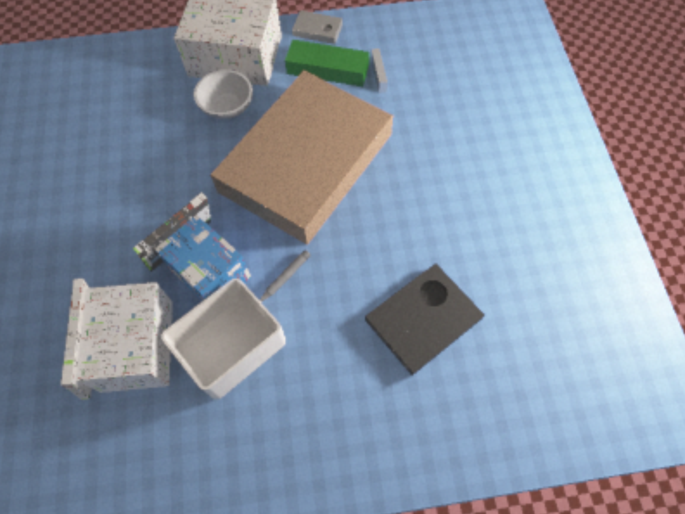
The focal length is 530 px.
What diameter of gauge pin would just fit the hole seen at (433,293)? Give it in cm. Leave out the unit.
4.1

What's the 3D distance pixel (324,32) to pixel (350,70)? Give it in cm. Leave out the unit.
12.0

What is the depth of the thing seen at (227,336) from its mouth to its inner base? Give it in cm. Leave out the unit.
5.9

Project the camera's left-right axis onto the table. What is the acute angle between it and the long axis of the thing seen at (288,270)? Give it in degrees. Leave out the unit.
50

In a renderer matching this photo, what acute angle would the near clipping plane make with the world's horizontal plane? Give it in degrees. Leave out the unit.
26

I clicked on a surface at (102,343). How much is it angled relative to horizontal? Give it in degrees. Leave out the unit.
0

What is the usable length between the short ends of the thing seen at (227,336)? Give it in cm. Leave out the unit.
12.0

